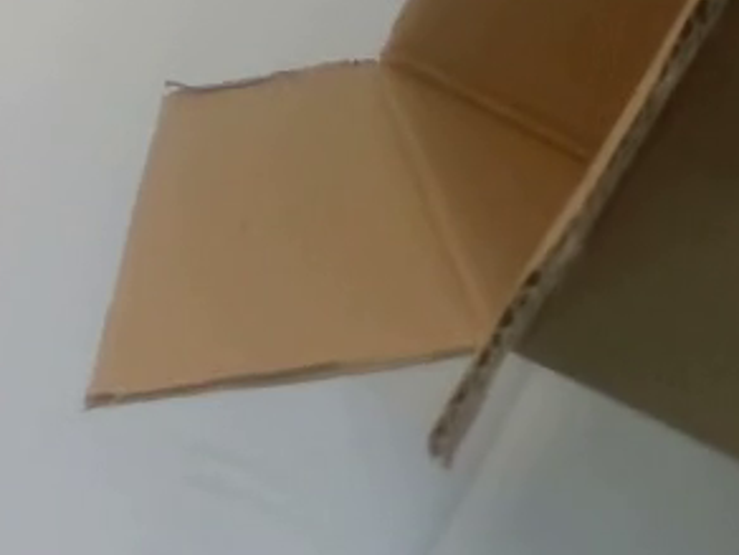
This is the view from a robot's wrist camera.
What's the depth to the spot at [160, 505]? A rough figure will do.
0.58 meters
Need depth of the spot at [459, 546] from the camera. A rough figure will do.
0.57 meters
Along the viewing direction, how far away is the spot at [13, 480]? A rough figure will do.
0.58 meters
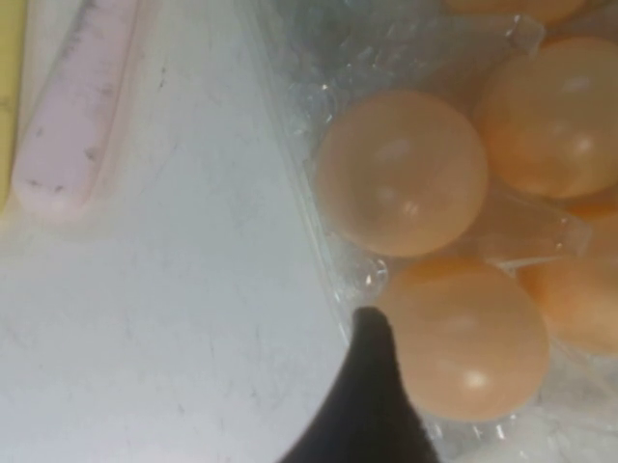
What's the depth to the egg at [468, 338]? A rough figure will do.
0.14 meters
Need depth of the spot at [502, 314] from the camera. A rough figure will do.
0.14 meters
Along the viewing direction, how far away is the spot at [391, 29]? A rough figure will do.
0.18 meters
